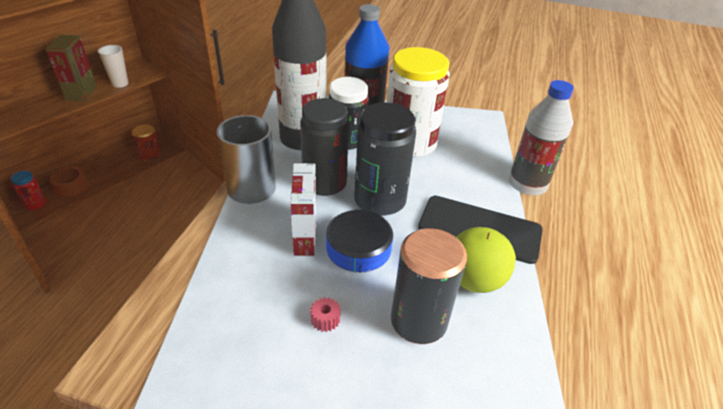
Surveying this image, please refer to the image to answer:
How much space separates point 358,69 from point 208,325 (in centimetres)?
44.1

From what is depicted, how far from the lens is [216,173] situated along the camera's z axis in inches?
68.76

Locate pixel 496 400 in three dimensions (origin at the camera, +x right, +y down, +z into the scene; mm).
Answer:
(138, 200, 519)

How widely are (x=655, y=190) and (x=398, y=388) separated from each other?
53.7 cm

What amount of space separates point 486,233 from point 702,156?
522mm

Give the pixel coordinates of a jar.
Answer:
(384, 158)

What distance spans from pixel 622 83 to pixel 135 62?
147.4cm

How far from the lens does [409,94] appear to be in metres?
0.736

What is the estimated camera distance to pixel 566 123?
26.93 inches

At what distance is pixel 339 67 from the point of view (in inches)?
40.66

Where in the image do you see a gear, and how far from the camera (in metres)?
(325, 314), 0.561 metres

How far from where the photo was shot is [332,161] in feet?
2.264

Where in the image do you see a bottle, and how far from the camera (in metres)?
(542,141), 0.698 metres

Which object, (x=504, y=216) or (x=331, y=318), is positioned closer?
(x=331, y=318)

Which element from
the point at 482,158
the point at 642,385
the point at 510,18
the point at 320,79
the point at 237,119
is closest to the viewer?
the point at 642,385

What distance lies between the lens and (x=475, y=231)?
59.8 cm

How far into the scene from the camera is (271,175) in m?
0.712

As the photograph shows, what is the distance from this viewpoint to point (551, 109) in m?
0.678

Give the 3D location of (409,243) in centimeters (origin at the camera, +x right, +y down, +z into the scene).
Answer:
(4.8, 3.9, 50.8)

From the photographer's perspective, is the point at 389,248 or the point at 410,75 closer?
the point at 389,248
